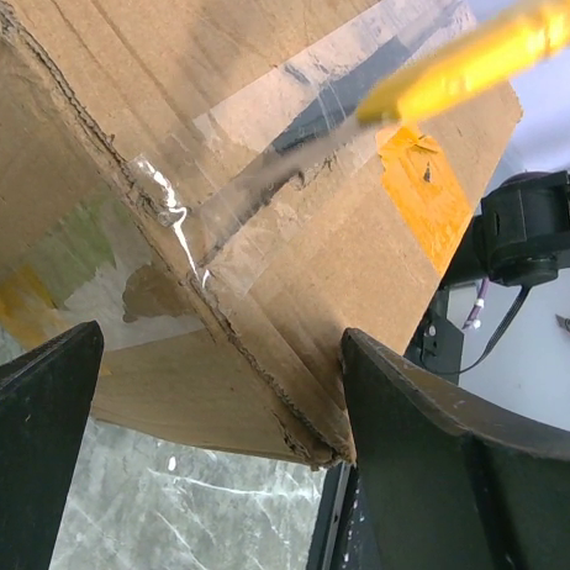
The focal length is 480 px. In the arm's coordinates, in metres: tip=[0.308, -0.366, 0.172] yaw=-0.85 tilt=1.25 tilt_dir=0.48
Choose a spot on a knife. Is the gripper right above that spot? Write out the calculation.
Knife: pixel (486, 48)
Where the gripper would land: (218, 336)
Offset right in the picture ≈ -0.014 m (measured parallel to the ground, though from here the point appears right of the landing spot)
Offset up in the picture ≈ 0.031 m
Picture right, in the arm's axes = (cos(yaw), sin(yaw)) = (cos(-0.85), sin(-0.85)) = (0.660, -0.751)
Picture up, in the arm's axes = (-sin(yaw), cos(yaw)) = (0.751, 0.660)
Move = offset right * picture right + offset up * picture up = -0.014 * (0.660, -0.751) + 0.031 * (0.751, 0.660) = (0.014, 0.031) m
Goal = tip + move = (0.308, -0.366) + (0.014, 0.031) = (0.322, -0.335) m
Distance to move = sqrt(0.014^2 + 0.031^2) = 0.034 m
Lined up (within 0.02 m)? 0.034 >= 0.02, so no
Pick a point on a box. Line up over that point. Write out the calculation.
Box: pixel (215, 141)
Where the gripper would land: (218, 336)
Offset right in the picture ≈ -0.021 m
Offset up in the picture ≈ 0.048 m
Picture right, in the arm's axes = (cos(yaw), sin(yaw)) = (cos(-0.85), sin(-0.85)) = (0.660, -0.751)
Picture up, in the arm's axes = (-sin(yaw), cos(yaw)) = (0.751, 0.660)
Move = offset right * picture right + offset up * picture up = -0.021 * (0.660, -0.751) + 0.048 * (0.751, 0.660) = (0.022, 0.047) m
Goal = tip + move = (0.308, -0.366) + (0.022, 0.047) = (0.330, -0.319) m
Distance to move = sqrt(0.022^2 + 0.047^2) = 0.052 m
Lined up before moving (within 0.02 m)? 0.052 >= 0.02, so no
